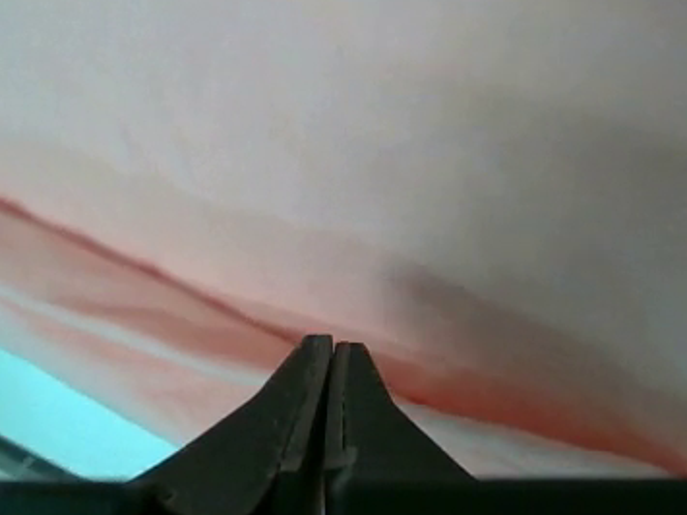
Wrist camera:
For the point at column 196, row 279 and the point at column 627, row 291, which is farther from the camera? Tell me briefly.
the point at column 196, row 279
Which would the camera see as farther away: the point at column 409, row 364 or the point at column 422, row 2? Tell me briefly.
It's the point at column 409, row 364.
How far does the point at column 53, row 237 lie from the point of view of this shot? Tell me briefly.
23.2 cm or so.
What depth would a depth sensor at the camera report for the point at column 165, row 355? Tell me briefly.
Looks like 22.7 cm.
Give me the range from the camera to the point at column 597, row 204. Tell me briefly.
14.0 cm or so.
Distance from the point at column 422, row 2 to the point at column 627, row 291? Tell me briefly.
I get 6.8 cm.
